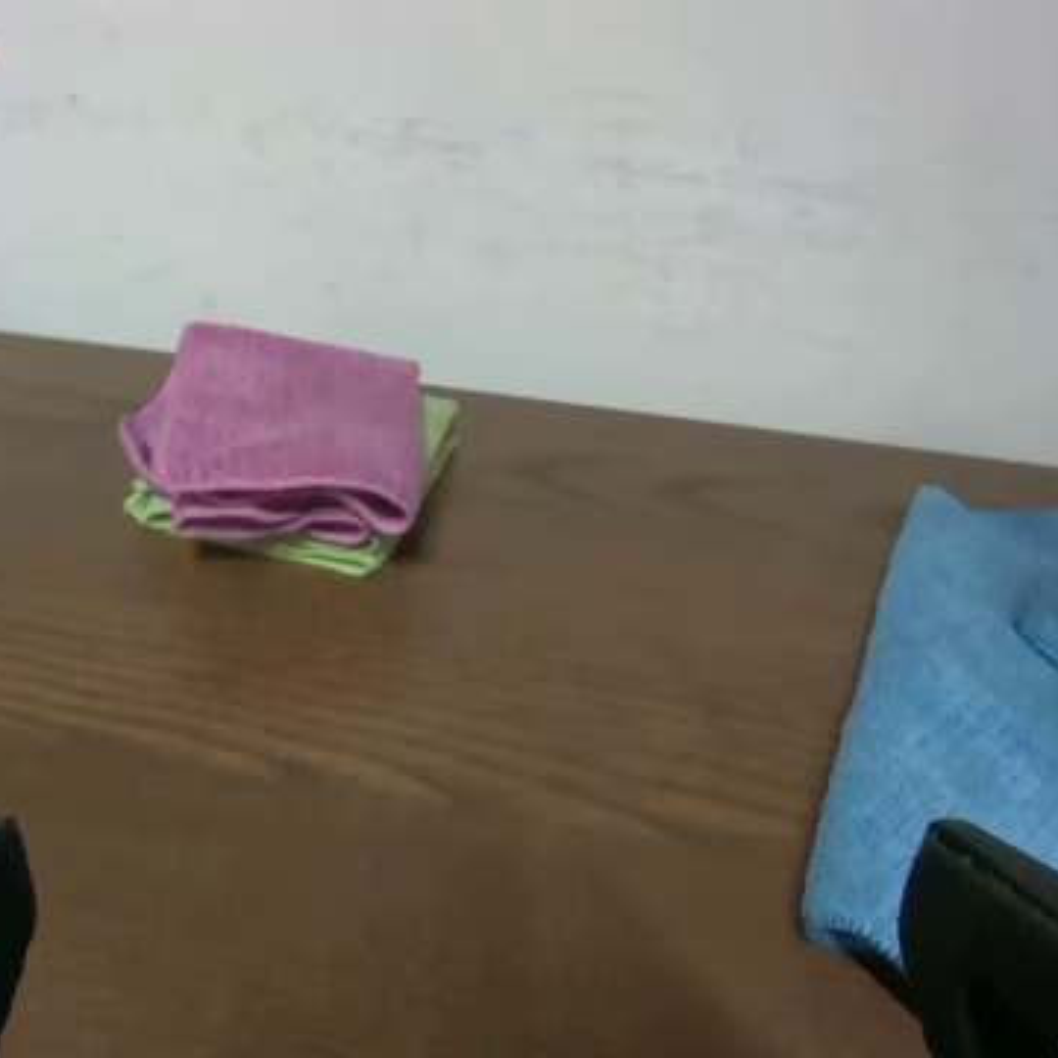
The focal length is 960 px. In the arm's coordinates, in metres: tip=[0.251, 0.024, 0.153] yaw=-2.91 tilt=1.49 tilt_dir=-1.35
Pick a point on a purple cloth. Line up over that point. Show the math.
Purple cloth: pixel (280, 430)
Going straight down, the gripper lands: below the picture
Offset right in the picture ≈ -0.070 m
Offset up in the picture ≈ 0.325 m
Picture right, in the arm's axes = (cos(yaw), sin(yaw)) = (cos(-2.91), sin(-2.91)) = (-0.973, -0.230)
Picture up, in the arm's axes = (-sin(yaw), cos(yaw)) = (0.230, -0.973)
Move = offset right * picture right + offset up * picture up = -0.070 * (-0.973, -0.230) + 0.325 * (0.230, -0.973) = (0.143, -0.300) m
Goal = tip + move = (0.251, 0.024) + (0.143, -0.300) = (0.394, -0.276) m
Length of the move = sqrt(0.143^2 + (-0.300)^2) = 0.332 m
Lined up to begin with (within 0.02 m)? 0.332 >= 0.02, so no
